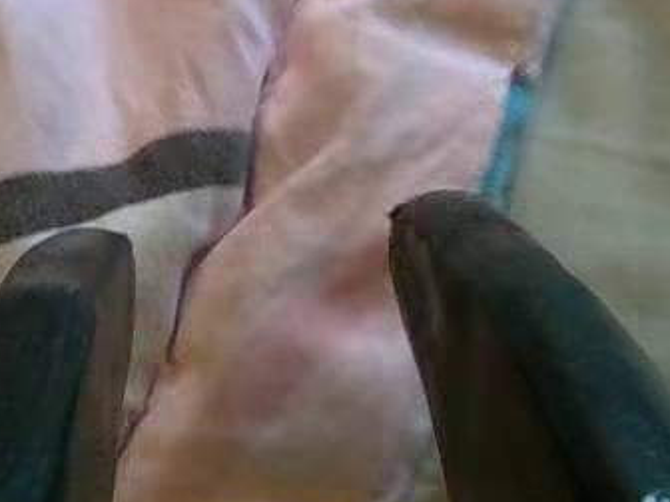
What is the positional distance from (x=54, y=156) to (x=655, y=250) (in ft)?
0.309

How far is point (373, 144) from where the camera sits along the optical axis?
0.412 feet

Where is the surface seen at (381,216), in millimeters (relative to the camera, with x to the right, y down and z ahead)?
(7, -5, 123)

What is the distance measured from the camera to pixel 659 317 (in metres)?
0.124

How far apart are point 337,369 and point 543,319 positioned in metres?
0.057

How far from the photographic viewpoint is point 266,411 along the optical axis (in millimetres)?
125

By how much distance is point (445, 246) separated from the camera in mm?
100

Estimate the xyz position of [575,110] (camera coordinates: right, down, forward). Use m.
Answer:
(0.038, -0.023, 0.131)

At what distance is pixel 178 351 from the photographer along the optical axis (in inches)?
4.99

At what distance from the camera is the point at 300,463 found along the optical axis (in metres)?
0.125

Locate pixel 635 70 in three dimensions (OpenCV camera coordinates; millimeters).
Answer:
(48, -29, 133)

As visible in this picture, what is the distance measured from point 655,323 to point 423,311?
0.124 feet

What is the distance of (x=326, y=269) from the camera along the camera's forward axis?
0.123 meters

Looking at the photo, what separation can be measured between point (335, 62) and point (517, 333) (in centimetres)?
7.2

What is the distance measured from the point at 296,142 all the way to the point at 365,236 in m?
0.019

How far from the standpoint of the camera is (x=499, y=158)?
4.98 inches

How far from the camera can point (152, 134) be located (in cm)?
12.6
